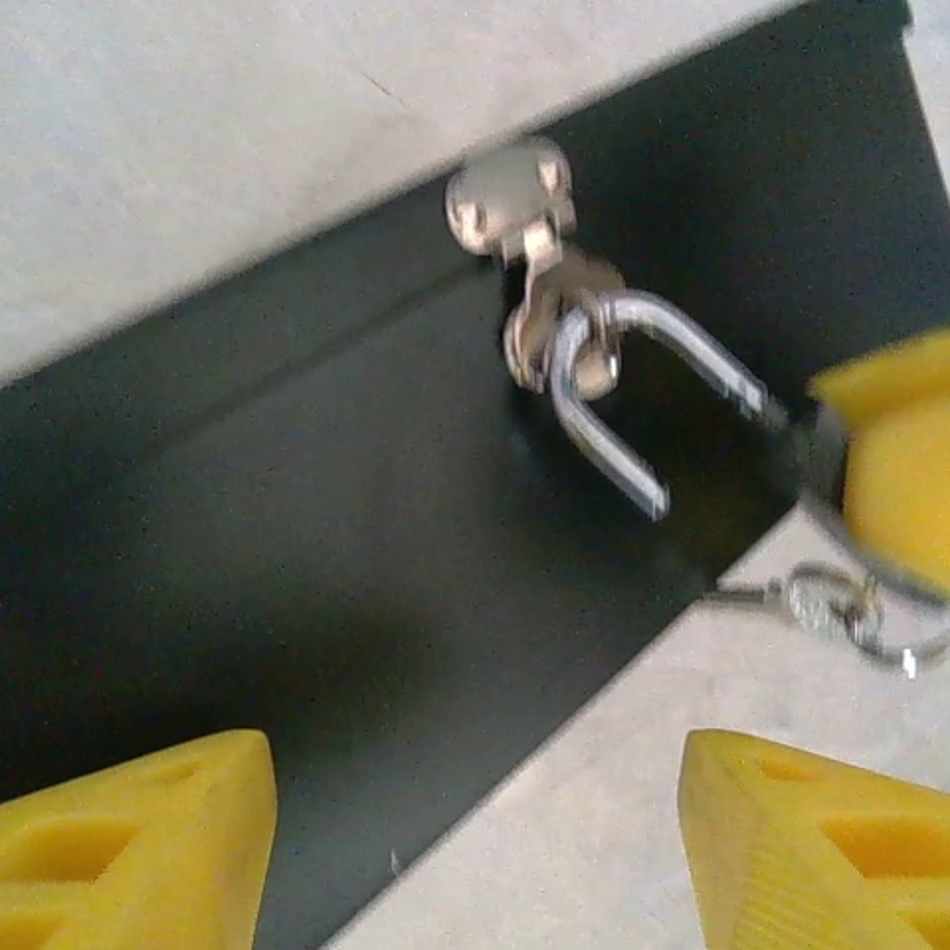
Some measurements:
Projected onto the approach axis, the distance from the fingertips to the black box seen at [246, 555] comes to 2.4 centimeters.
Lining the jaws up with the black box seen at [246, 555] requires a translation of 3.2 centimeters to the left and 1.6 centimeters up.
